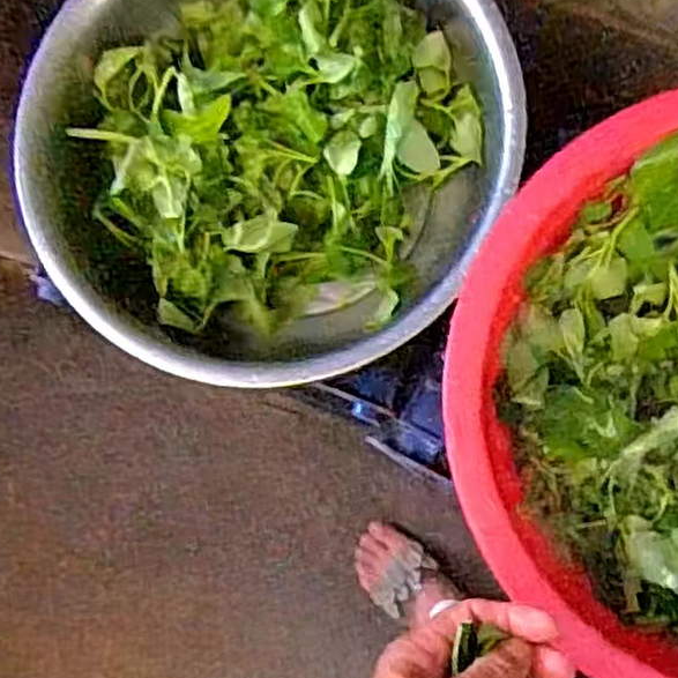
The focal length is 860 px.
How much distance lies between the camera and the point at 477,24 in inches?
23.46

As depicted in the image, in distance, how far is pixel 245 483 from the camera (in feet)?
3.743

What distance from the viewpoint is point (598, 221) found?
0.538m

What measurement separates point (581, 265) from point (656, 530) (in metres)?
0.172

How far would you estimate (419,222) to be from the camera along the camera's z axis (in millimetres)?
675

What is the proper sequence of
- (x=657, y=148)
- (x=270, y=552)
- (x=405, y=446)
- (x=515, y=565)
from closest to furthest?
(x=515, y=565) → (x=657, y=148) → (x=405, y=446) → (x=270, y=552)

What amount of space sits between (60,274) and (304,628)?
65.2 cm

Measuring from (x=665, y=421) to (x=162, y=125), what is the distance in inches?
15.99

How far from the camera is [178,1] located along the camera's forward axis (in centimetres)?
69.6

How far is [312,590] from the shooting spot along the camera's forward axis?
3.625ft

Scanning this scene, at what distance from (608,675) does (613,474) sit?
12.2 centimetres

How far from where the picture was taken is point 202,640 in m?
1.132

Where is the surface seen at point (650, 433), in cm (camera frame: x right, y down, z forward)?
(19.4, 5.9, 52.0)

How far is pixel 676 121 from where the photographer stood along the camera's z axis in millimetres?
527

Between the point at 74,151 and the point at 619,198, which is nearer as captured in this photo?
the point at 619,198

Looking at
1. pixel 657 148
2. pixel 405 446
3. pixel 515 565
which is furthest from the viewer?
pixel 405 446

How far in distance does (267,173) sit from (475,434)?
279 millimetres

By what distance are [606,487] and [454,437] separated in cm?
10.6

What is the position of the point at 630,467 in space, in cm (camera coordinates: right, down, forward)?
(18.1, 8.0, 52.0)

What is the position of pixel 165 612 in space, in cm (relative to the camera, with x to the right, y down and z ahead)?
(-23.1, 36.6, 114.4)

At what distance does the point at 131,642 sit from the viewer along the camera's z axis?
1142mm

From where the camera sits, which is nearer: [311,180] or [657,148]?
[657,148]

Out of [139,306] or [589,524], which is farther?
[139,306]
